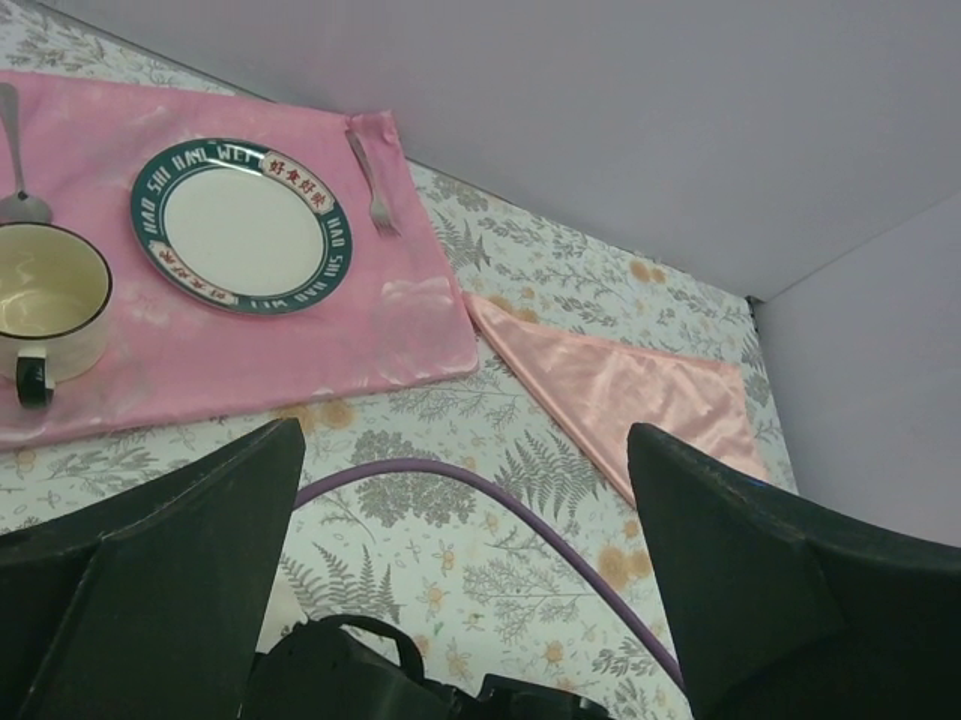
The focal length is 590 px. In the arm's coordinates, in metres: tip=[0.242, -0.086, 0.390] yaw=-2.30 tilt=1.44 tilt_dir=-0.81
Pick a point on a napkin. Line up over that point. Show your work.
Napkin: at (185, 360)
Spot straight below the gripper: (206, 615)
Offset right in the picture ≈ -0.059 m
Offset up in the picture ≈ 0.190 m
Picture right, in the arm's axes = (cos(yaw), sin(yaw)) = (cos(-2.30), sin(-2.30)) = (-0.666, -0.746)
Picture up, in the arm's axes = (-sin(yaw), cos(yaw)) = (0.746, -0.666)
Move = offset right × picture right + offset up × picture up = -0.059 × (-0.666, -0.746) + 0.190 × (0.746, -0.666) = (0.181, -0.083) m
Target = tip + move = (0.242, -0.086) + (0.181, -0.083) = (0.423, -0.169) m
Distance to move = √(0.181² + (-0.083)²) = 0.199 m
Lined up before moving (within 0.02 m)? 0.199 ≥ 0.02, so no
